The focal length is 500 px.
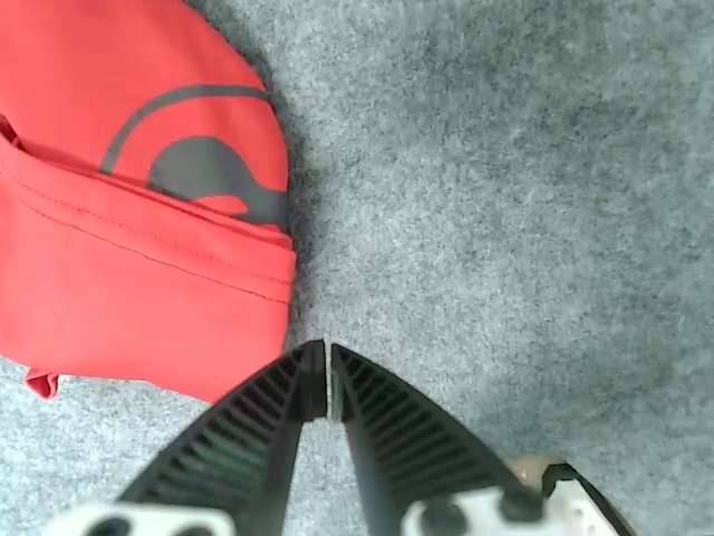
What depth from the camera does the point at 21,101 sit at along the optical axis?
162mm

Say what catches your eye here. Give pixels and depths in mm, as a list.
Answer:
- red shirt [134, 222]: 171 mm

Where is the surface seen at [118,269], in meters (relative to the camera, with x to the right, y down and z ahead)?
(-0.083, 0.000, 0.177)

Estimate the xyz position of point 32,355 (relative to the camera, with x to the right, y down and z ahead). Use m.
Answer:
(-0.127, 0.034, 0.199)

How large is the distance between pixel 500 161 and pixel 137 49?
14.2cm

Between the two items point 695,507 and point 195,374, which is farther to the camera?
point 695,507

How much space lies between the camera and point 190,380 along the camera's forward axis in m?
0.20

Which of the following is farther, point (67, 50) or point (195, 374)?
point (195, 374)

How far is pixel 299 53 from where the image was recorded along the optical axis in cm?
20.3

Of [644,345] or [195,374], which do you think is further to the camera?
[644,345]

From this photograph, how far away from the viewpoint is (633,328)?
226mm

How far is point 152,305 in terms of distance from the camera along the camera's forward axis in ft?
0.59

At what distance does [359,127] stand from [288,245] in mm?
64

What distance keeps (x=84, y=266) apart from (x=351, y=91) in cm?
12.2

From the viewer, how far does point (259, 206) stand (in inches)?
7.19

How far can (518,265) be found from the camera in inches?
8.70

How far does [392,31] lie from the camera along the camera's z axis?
199mm

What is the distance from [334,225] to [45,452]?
194 mm
